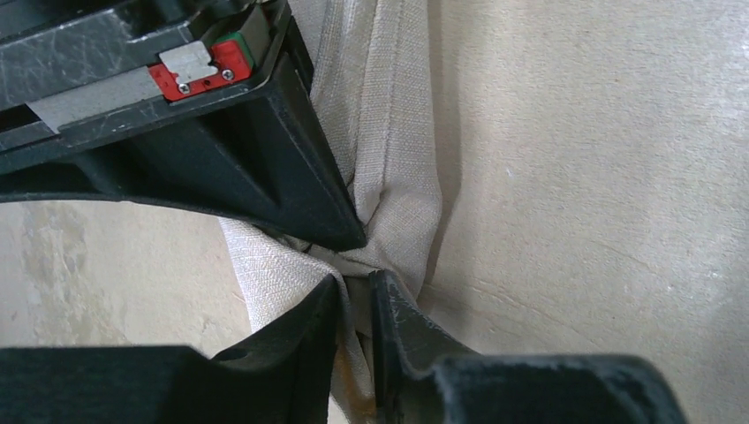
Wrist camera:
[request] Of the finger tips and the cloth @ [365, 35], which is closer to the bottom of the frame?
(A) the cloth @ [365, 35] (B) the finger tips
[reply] (B)
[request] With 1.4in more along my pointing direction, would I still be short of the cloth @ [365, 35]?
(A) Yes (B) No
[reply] (A)
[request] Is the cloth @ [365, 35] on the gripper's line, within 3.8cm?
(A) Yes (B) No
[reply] (B)
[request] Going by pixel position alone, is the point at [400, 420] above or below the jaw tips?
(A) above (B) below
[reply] (B)
